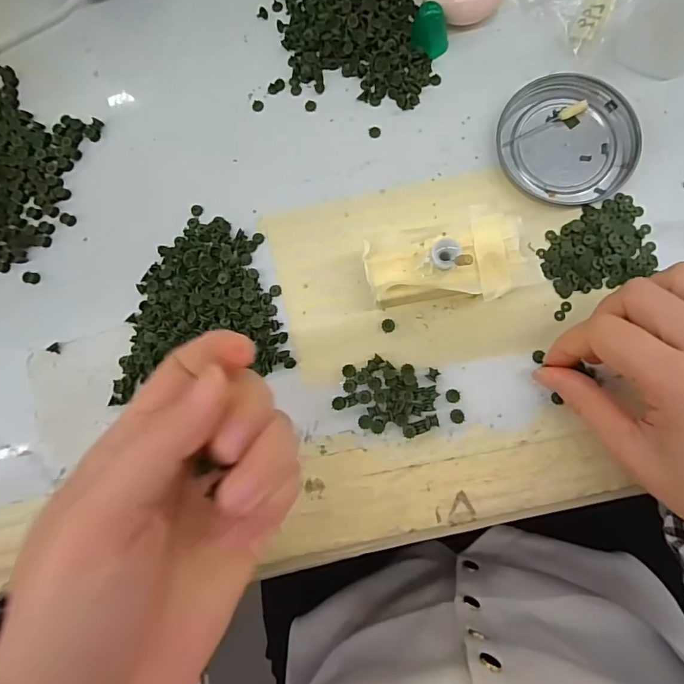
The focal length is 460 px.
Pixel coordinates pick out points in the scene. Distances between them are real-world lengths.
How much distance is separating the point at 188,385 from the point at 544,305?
0.646 feet

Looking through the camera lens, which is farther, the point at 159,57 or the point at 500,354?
the point at 159,57

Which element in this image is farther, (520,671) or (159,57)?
(159,57)

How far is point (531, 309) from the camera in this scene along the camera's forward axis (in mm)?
260

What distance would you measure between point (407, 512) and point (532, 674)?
0.296 ft

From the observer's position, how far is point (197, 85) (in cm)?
29.1

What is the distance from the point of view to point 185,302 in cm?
27.3

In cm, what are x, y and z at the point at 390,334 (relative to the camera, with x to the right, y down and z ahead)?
(2.9, -0.6, 26.9)

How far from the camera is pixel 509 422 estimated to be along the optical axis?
259 millimetres

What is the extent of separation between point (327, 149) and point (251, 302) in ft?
0.349

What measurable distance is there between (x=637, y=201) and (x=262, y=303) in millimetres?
228

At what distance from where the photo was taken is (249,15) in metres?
0.289

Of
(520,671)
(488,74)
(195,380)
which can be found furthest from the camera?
(488,74)

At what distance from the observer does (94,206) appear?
300 millimetres

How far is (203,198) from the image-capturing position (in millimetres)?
289

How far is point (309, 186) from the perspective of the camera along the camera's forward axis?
28.1cm

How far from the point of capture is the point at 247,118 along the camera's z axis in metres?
0.287

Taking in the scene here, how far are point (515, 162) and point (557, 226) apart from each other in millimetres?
45

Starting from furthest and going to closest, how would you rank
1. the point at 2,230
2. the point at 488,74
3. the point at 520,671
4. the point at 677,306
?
the point at 2,230 → the point at 488,74 → the point at 520,671 → the point at 677,306

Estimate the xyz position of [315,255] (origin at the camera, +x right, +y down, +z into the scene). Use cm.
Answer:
(-1.6, -5.4, 27.8)

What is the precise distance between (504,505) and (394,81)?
25.6cm

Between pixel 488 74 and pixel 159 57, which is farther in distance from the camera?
pixel 159 57

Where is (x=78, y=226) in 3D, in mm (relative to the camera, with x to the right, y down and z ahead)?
(-168, -76, 298)
